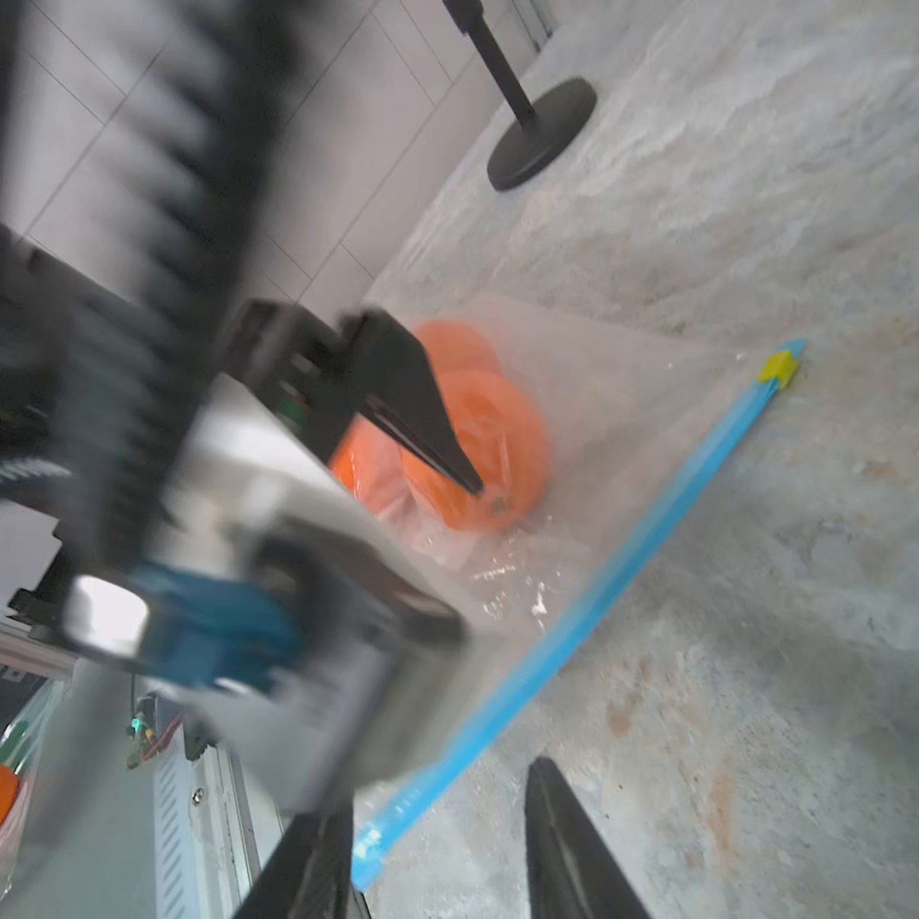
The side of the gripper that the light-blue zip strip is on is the right.
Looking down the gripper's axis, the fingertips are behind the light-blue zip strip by 11.8 centimetres.
